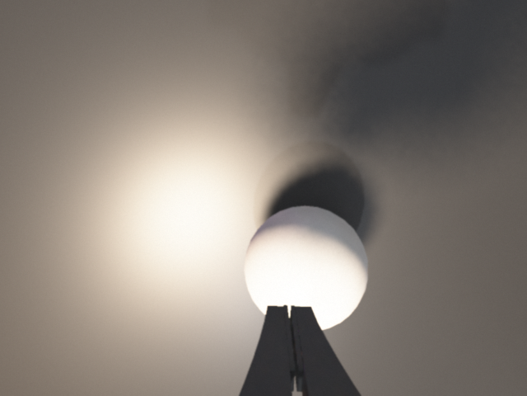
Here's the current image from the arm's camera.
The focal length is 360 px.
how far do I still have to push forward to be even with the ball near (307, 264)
~2.8cm

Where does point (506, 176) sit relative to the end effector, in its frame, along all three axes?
Right 11.3cm, up 2.5cm, forward 7.6cm

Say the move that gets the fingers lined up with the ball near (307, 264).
Right 0.9cm, up 0.2cm

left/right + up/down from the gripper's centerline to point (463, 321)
Right 10.7cm, down 6.1cm

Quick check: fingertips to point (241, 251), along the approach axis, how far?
~8.2cm

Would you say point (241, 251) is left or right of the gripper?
Left

